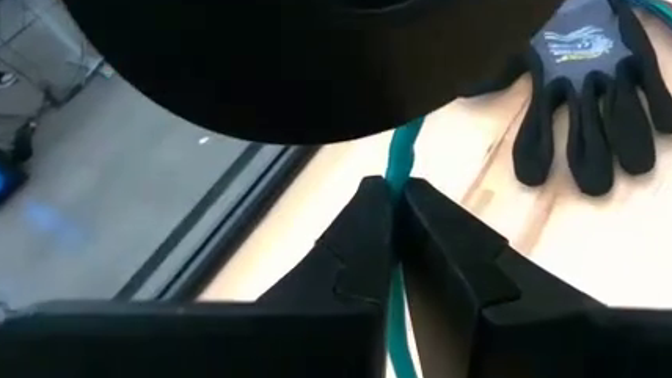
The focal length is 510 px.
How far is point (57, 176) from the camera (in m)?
2.311
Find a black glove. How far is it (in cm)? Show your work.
Pixel: (588, 58)
Opposite edges: (523, 124), (654, 49)
Apparent size = √((654 − 523)² + (124 − 49)²) = 151 px
Physical size ≈ 10.1 cm
Distance = focal length × physical size ÷ apparent size = 510 × 10.1 ÷ 151 = 34.1 cm
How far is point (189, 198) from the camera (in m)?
1.798
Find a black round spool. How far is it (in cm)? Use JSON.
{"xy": [294, 47], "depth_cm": 7.3}
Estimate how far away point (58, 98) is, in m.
2.948
